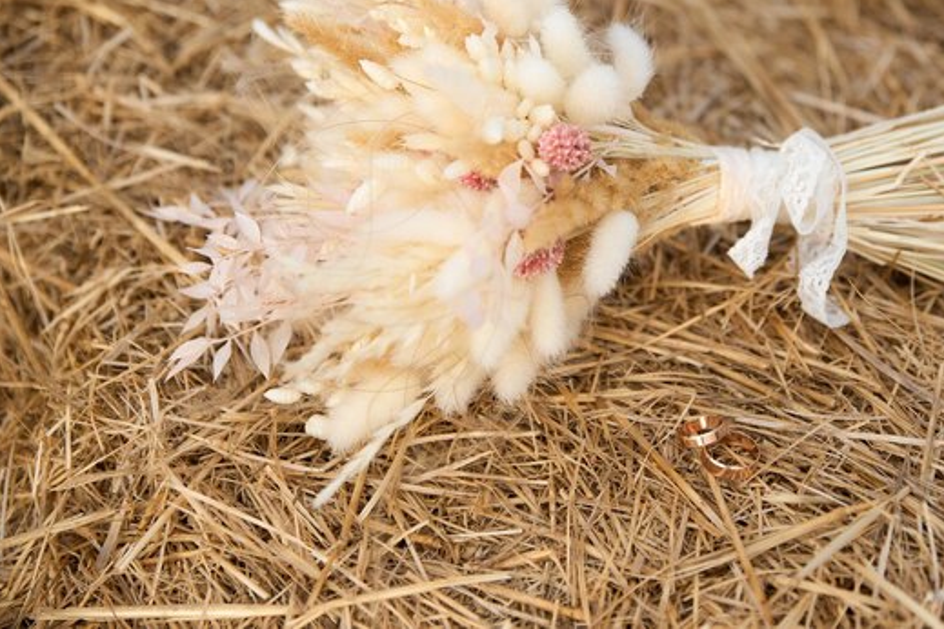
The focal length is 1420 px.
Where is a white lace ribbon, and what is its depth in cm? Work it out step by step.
Pixel: (804, 211)
Opposite edges: (761, 149), (841, 324)
Size in the image = sqrt((841 - 761)^2 + (324 - 149)^2) = 192 px
Real size: about 7.8 cm
Distance = focal length * real size / size in the image = 1420 * 7.8 / 192 = 57.7 cm
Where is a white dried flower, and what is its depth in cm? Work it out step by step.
Pixel: (610, 253)
Opposite edges: (590, 299), (626, 211)
Size in the image = sqrt((626 - 590)^2 + (299 - 211)^2) = 95 px
Real size: about 3.5 cm
Distance = focal length * real size / size in the image = 1420 * 3.5 / 95 = 52.3 cm
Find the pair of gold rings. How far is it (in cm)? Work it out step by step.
Pixel: (715, 437)
Opposite edges: (684, 420), (753, 473)
Size in the image = sqrt((753 - 684)^2 + (473 - 420)^2) = 87 px
Real size: about 3.3 cm
Distance = focal length * real size / size in the image = 1420 * 3.3 / 87 = 53.9 cm
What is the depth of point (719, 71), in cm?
70.9
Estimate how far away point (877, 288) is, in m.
0.606
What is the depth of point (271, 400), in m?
0.558
